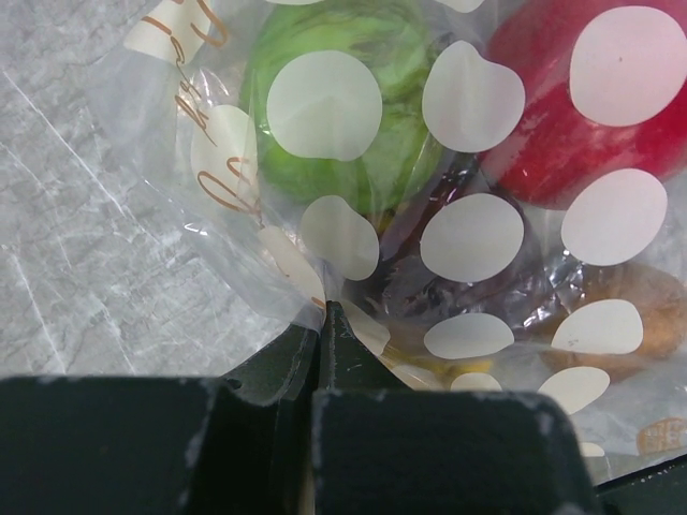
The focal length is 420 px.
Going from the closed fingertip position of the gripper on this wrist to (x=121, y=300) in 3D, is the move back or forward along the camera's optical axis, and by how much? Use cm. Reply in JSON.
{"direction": "forward", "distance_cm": 6.3}

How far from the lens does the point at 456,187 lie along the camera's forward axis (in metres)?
0.124

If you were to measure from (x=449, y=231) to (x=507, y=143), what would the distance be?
29 mm

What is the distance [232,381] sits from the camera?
0.077m

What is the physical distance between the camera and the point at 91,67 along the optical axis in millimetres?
168

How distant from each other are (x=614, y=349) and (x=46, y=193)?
0.241 meters

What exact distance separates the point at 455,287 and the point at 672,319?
80mm

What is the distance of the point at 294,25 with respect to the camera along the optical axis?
0.126m

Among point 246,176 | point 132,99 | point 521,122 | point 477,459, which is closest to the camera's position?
point 477,459

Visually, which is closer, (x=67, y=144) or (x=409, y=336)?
(x=409, y=336)

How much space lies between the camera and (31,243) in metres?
0.198

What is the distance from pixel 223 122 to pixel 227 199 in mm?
27

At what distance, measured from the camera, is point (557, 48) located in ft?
0.353

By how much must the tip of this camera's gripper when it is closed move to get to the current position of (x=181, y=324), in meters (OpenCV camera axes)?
(-0.078, 0.016, 0.070)

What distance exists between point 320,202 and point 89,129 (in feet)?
0.384

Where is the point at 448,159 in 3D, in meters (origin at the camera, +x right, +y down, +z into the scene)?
(0.031, -0.029, 0.122)

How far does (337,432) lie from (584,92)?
0.378 feet

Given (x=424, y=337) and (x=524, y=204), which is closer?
(x=524, y=204)

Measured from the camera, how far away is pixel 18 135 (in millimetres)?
178

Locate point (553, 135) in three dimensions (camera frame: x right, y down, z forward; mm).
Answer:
(58, -34, 114)

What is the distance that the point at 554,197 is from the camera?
0.122 metres

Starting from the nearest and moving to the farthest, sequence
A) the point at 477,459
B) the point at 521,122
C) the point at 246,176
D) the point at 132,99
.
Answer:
1. the point at 477,459
2. the point at 521,122
3. the point at 246,176
4. the point at 132,99

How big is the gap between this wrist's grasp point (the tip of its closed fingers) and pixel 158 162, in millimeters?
94

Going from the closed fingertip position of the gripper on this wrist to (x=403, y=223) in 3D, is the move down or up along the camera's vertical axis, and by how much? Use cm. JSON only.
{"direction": "up", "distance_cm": 2.9}

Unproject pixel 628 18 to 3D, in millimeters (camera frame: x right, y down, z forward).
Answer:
(71, -60, 103)

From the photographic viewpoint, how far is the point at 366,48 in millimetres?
117

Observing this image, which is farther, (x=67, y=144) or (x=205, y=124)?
(x=67, y=144)
